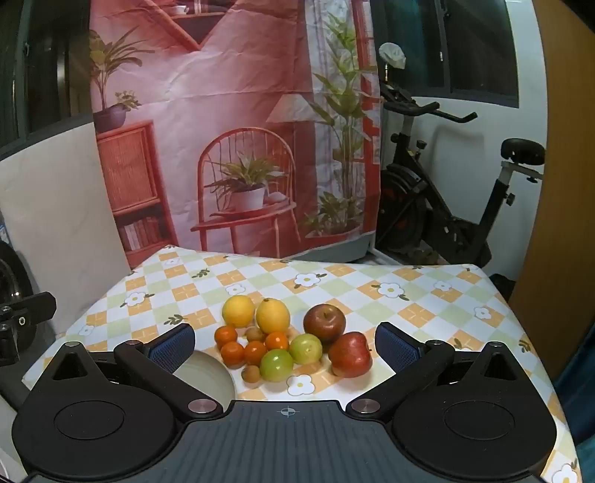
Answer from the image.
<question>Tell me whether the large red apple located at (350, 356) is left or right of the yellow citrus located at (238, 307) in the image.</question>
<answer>right</answer>
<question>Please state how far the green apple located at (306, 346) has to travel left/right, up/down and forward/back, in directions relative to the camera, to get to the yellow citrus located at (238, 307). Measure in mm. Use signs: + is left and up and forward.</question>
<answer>[+107, +41, +76]</answer>
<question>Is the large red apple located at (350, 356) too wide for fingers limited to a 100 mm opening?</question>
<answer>Nope</answer>
